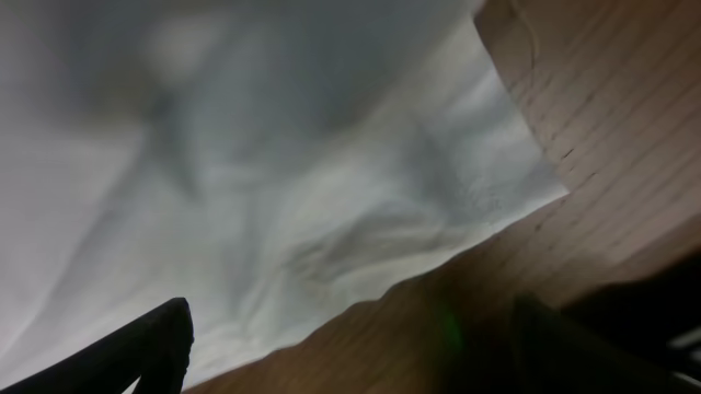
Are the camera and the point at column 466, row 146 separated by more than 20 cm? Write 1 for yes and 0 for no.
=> 0
